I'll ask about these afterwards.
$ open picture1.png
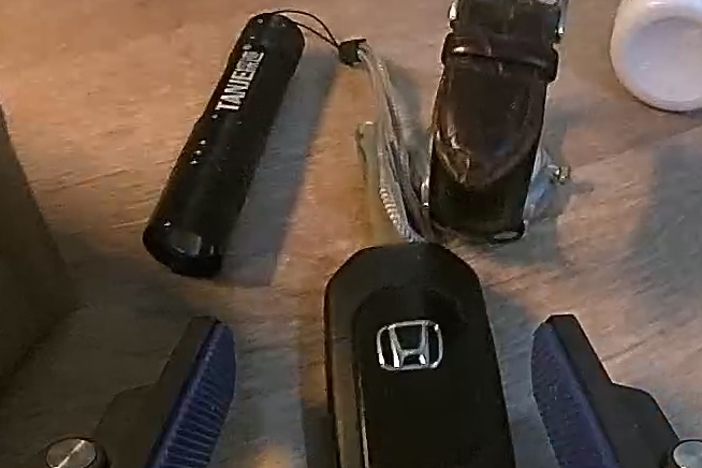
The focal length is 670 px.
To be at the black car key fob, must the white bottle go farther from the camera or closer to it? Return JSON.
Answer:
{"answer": "closer"}
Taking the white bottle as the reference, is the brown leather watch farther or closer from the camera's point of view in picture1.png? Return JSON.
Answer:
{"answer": "closer"}
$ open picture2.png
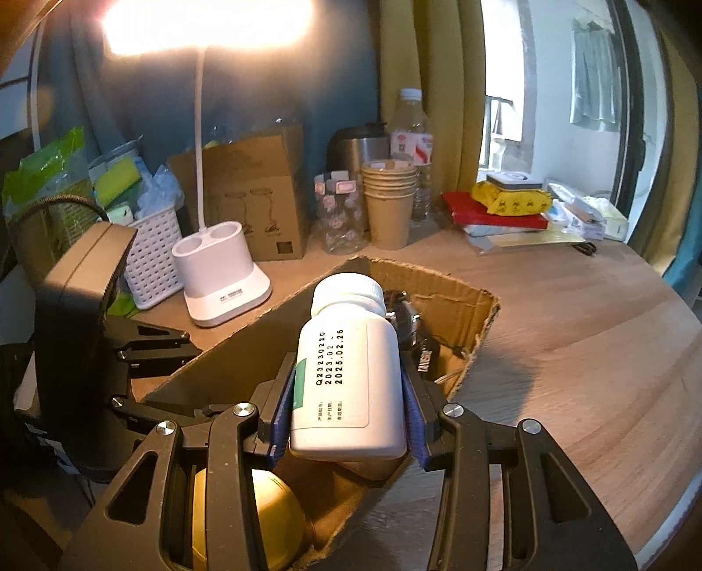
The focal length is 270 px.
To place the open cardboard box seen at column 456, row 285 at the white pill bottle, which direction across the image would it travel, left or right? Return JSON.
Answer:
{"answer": "left"}
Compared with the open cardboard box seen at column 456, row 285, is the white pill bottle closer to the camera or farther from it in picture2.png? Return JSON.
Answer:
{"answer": "closer"}
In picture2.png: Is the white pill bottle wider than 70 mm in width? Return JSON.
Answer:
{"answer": false}
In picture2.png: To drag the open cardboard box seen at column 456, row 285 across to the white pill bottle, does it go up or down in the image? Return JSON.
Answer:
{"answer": "down"}
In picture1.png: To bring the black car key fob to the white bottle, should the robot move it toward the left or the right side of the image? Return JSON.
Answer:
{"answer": "right"}
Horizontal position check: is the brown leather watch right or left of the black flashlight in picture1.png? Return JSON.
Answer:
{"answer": "right"}
